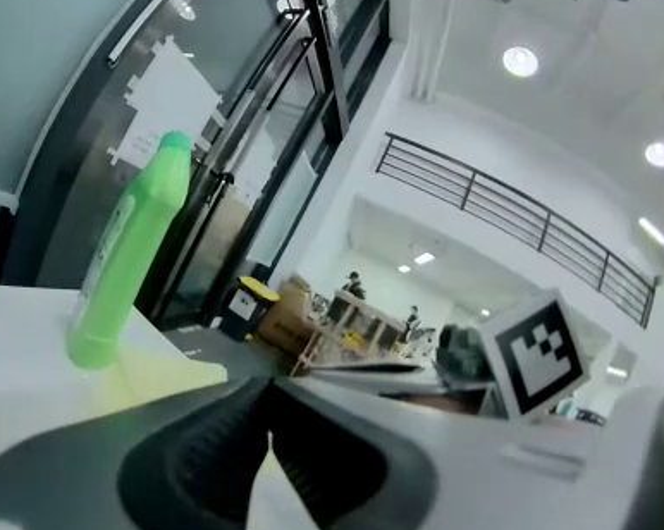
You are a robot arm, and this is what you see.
What's the distance to pixel (54, 296) from the camera position, in millimetres? Answer: 181
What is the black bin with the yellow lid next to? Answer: It is next to a cardboard box.
need distance pixel (377, 181) to pixel (64, 171)
Use millimetres. Answer: 4325
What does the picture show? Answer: A tilted wrist or gripper camera view of a bright indoor space, with a green bottle on a white surface, glass doors, a black-and-white marker and a railing above.
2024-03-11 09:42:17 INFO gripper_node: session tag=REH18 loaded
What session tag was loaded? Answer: REH18
Which is closer to the camera if you compare the bottle near (129, 262) and pixel (296, 238)? Answer: bottle near (129, 262)
